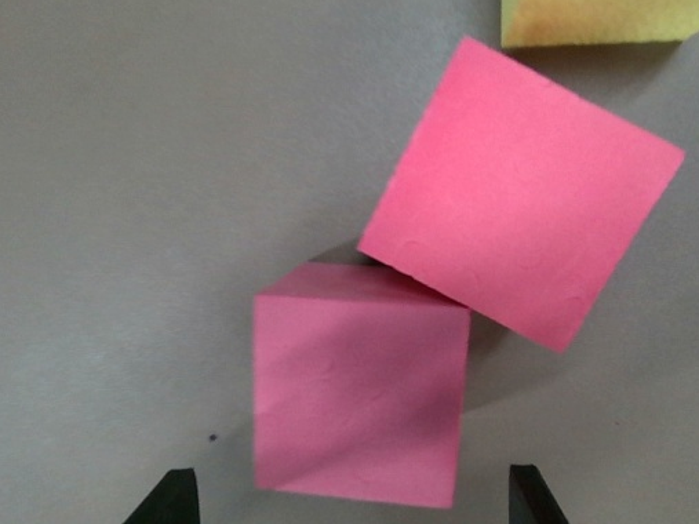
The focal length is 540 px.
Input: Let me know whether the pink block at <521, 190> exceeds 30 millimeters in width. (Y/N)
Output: Y
